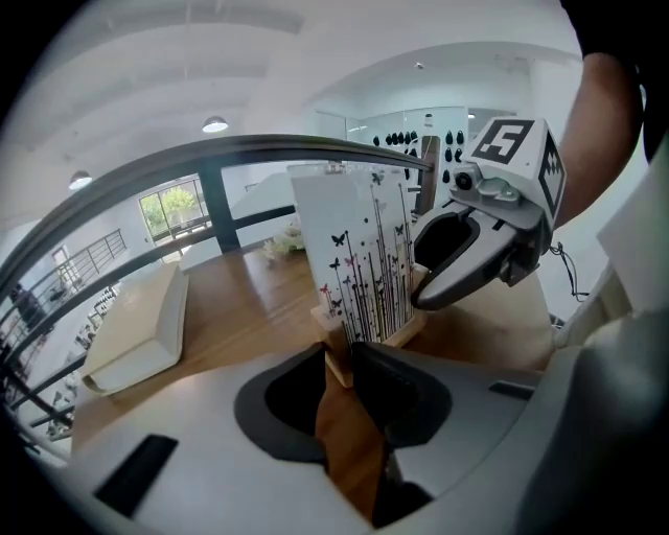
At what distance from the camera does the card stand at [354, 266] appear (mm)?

It's roughly 90 millimeters from the lens.

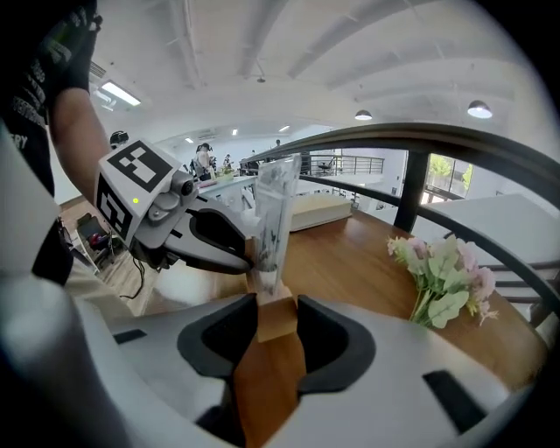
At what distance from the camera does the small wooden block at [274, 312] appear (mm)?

It's roughly 95 millimeters from the lens.

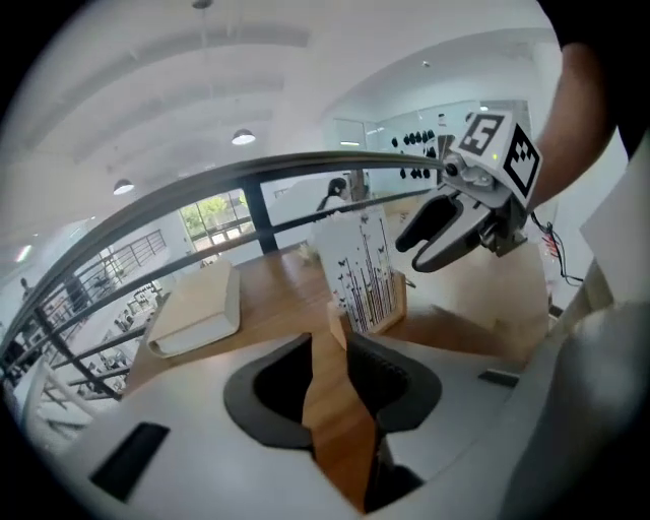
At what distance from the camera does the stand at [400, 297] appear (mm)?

It's roughly 173 millimeters from the lens.

